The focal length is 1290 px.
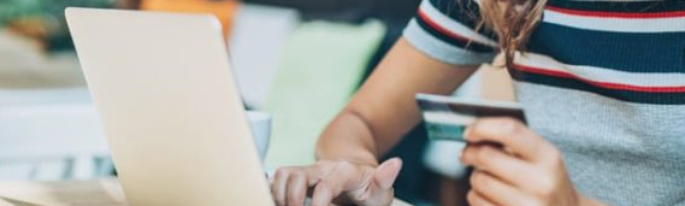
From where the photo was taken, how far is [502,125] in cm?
81

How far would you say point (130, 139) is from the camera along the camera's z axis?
1060 mm

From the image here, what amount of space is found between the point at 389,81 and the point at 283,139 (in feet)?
5.19

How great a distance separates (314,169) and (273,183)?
0.16 feet

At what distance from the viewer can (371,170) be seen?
3.95ft

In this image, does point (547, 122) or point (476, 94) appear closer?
point (547, 122)

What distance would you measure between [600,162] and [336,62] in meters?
1.88

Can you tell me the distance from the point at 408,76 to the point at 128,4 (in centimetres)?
430

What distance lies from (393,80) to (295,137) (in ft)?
5.14

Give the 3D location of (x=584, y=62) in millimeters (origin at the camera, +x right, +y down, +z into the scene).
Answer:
(250, -42, 1325)

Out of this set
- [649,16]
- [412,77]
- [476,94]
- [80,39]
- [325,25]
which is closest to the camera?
[80,39]

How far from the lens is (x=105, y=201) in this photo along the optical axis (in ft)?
4.25

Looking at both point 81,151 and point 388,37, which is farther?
point 388,37

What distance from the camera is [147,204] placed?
43.5 inches

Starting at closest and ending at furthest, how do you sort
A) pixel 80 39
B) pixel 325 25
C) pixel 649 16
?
pixel 80 39
pixel 649 16
pixel 325 25

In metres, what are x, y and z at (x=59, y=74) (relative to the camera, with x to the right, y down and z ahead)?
(-0.73, -0.07, 3.32)

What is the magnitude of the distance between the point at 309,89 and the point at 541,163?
243cm

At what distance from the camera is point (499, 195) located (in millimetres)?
830

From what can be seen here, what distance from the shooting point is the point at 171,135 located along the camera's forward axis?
3.21 feet

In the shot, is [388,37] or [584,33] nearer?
[584,33]

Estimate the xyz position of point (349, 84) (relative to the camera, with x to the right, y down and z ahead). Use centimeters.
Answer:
(2, -4, 317)

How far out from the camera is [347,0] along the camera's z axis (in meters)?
4.32

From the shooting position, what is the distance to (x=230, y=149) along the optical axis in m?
0.91
